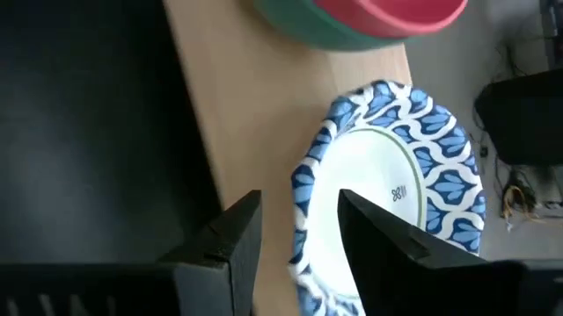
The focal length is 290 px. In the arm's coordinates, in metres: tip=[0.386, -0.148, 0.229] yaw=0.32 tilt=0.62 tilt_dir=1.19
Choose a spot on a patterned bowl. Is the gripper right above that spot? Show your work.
Patterned bowl: at (392, 190)
Going straight down, the gripper lands at: (240, 196)
Error right in the image ≈ 0.115 m
Error up in the image ≈ 0.004 m
Image right, in the arm's axes = (cos(yaw), sin(yaw)) = (cos(0.32), sin(0.32)) = (0.949, 0.315)
Image up, in the arm's axes = (-sin(yaw), cos(yaw)) = (-0.315, 0.949)
Move = error right × image right + error up × image up = 0.115 × (0.949, 0.315) + 0.004 × (-0.315, 0.949) = (0.108, 0.040) m
Target = tip + move = (0.386, -0.148) + (0.108, 0.040) = (0.494, -0.108) m
Distance to move = √(0.108² + 0.040²) = 0.115 m
Lined up (within 0.02 m)? 0.115 ≥ 0.02, so no
